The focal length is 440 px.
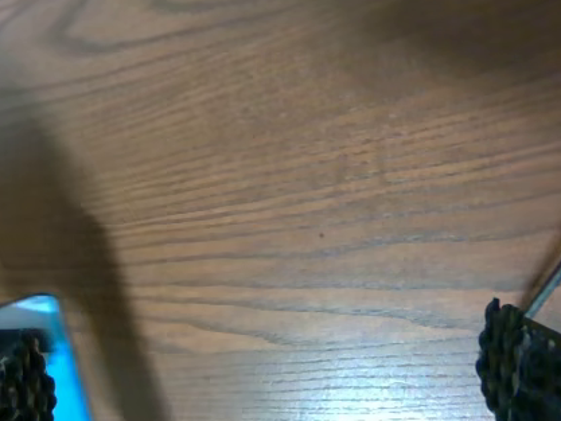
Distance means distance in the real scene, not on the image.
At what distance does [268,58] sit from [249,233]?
0.108 metres

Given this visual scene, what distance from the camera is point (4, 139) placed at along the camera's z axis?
0.346m

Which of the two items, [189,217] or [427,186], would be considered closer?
[427,186]

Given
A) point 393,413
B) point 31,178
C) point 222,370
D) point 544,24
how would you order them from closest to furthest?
1. point 544,24
2. point 393,413
3. point 222,370
4. point 31,178

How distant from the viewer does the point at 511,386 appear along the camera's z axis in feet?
0.260

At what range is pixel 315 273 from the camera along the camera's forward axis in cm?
25.8

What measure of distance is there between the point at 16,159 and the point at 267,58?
22.6 centimetres

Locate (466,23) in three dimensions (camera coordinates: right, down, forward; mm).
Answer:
(95, -96, 230)

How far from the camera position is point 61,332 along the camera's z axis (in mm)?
254

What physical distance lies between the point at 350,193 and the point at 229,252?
0.085 metres

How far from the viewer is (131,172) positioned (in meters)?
0.302

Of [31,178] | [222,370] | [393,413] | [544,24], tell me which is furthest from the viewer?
[31,178]

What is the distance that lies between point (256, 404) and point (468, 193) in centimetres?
17.5

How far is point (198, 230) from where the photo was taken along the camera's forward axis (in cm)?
28.4

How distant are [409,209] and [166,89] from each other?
176mm

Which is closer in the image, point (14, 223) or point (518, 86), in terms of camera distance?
point (518, 86)

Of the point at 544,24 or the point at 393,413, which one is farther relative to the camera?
the point at 393,413

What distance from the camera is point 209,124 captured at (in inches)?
11.05

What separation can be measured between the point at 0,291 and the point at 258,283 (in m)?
0.236

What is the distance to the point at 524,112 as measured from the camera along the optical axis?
0.728ft

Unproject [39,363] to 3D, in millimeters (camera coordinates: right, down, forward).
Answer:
(-53, 34, 92)

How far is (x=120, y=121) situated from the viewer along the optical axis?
305 mm

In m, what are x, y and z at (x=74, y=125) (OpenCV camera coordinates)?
(-0.156, -0.064, 0.319)
